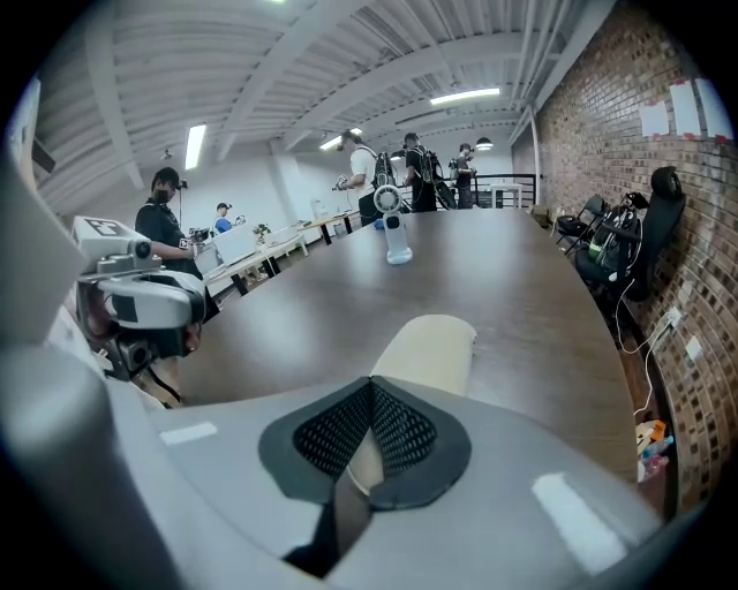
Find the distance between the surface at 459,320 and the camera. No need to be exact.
roughly 7 inches
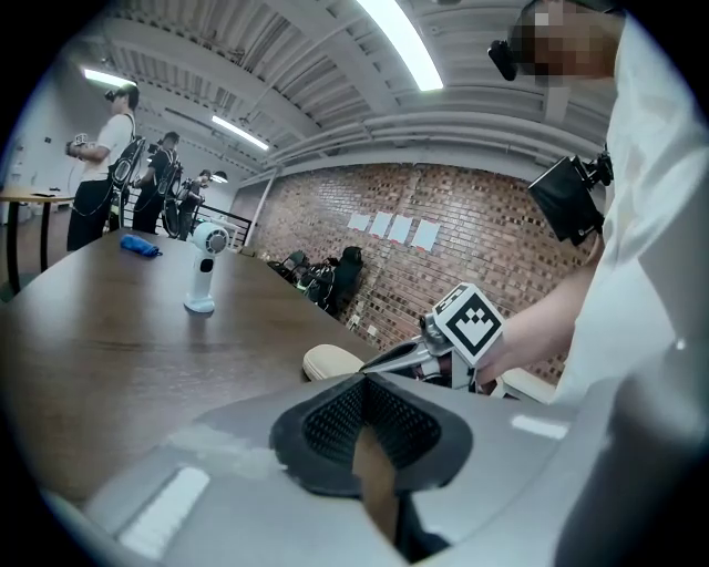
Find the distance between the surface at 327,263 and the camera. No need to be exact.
roughly 66 inches
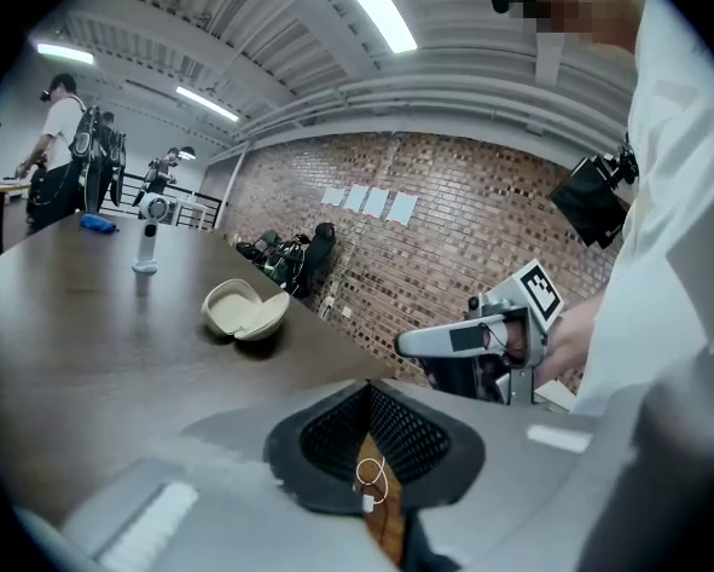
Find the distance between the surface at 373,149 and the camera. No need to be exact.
roughly 69 inches
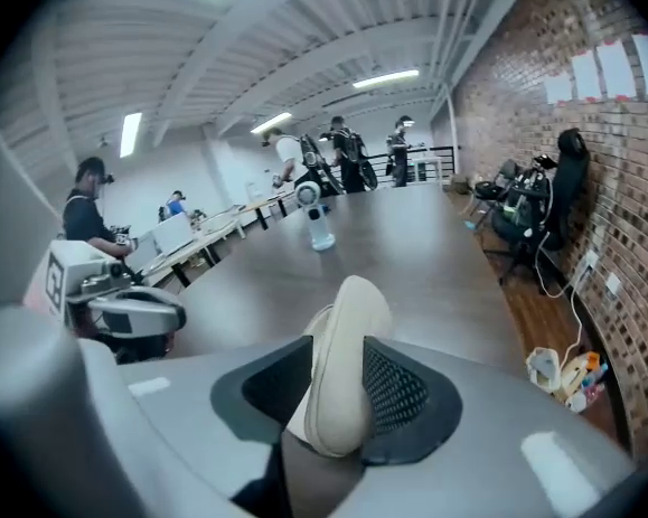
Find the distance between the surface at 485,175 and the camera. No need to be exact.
roughly 71 inches
